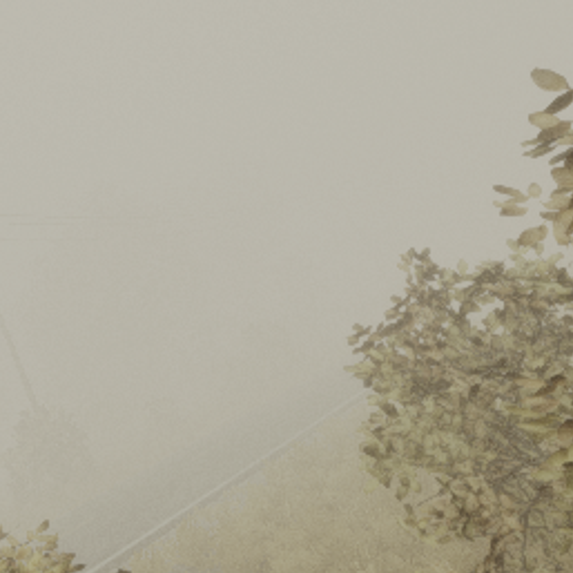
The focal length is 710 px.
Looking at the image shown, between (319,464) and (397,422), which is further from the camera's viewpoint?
(319,464)

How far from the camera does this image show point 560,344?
21.1 ft

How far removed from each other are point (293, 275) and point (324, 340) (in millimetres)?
7864

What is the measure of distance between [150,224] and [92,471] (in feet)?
71.6

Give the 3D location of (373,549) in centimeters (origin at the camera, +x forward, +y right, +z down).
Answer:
(821, 84, 288)

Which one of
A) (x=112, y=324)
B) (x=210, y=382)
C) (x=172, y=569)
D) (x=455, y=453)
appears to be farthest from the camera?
(x=210, y=382)

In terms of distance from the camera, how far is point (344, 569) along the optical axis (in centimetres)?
788

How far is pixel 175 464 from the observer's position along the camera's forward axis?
821 inches

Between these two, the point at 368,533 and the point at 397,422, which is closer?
the point at 397,422

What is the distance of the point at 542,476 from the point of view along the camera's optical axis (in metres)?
4.50

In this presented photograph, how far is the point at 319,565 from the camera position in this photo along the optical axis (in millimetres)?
8156

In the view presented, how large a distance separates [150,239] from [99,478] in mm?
23493

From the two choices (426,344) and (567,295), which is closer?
(567,295)

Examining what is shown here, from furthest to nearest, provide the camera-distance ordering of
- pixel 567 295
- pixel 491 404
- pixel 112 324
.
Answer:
1. pixel 112 324
2. pixel 491 404
3. pixel 567 295

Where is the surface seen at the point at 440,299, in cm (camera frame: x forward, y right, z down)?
(656, 122, 13)

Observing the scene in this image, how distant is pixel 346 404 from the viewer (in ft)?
68.6
